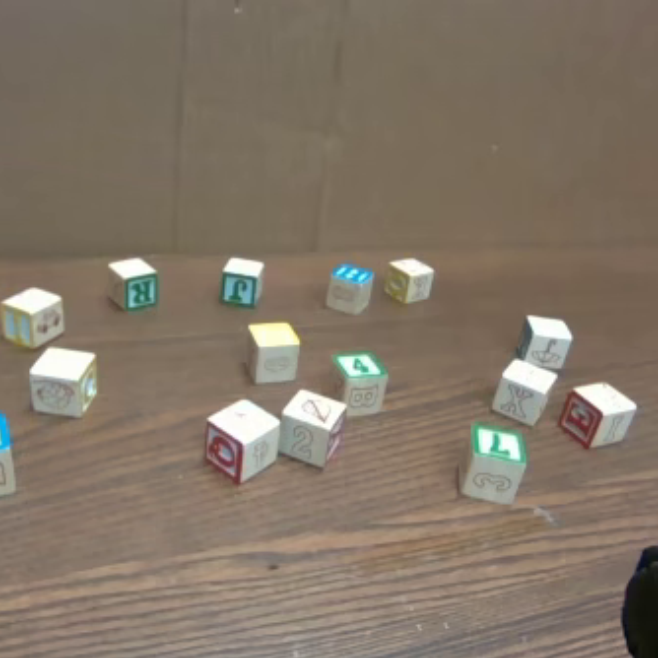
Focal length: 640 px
Question: narrower than 3.3 centimetres, the wooden cube seen at 245,430?
Answer: No

Question: I'm wondering how far the wooden cube seen at 245,430 is from the green-faced cube seen at 493,465.
Answer: About 13.9 centimetres

Question: Estimate the green-faced cube seen at 493,465's real width, not how big it looks in the image.
Answer: About 3.3 centimetres

Question: Report the depth value at the green-faced cube seen at 493,465.
Answer: About 35.5 centimetres

